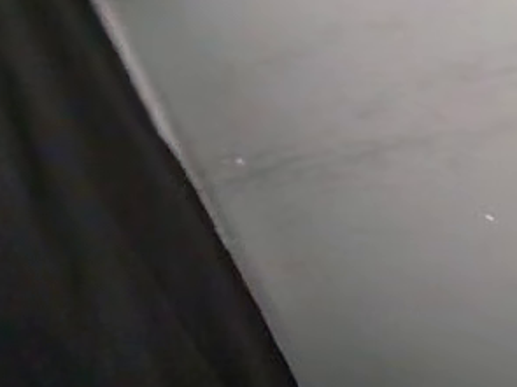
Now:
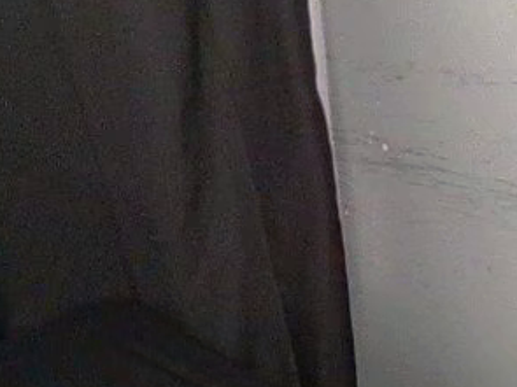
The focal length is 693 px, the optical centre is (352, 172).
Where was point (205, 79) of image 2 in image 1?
[43, 156]
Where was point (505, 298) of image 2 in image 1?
[401, 255]
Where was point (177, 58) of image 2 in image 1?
[6, 144]
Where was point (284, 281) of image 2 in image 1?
[196, 330]
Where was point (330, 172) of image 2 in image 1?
[201, 205]
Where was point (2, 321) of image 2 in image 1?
out of view
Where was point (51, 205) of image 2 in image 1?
out of view
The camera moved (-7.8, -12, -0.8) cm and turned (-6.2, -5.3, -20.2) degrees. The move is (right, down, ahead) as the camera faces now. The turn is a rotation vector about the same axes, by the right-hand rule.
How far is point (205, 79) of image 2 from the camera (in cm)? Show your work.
Match in image 1: (43, 156)
Lens distortion: small
With the camera's turn undone = (43, 156) rotated by (6.2, 5.3, 20.2) degrees = (148, -9)
Parallax in y = -9 - 79 = -88 px
Pixels from centre = -9 - 172 = -181 px
Depth = (focal length · move down - pixels from centre · move ahead) / parallax = (693 · (-12) - (-181) · (-0.8)) / (-88) = (-8316 - 144.8) / (-88) = -8460.8 / (-88) = 96.1 cm
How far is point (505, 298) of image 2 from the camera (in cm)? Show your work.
Match in image 1: (401, 255)
Lens distortion: small
With the camera's turn undone = (401, 255) rotated by (6.2, 5.3, 20.2) degrees = (445, 205)
Parallax in y = 205 - 298 = -93 px
Pixels from centre = 205 - 172 = 33 px
Depth = (focal length · move down - pixels from centre · move ahead) / parallax = (693 · (-12) - 33 · (-0.8)) / (-93) = (-8316 - (-26.4)) / (-93) = -8289.6 / (-93) = 89.1 cm
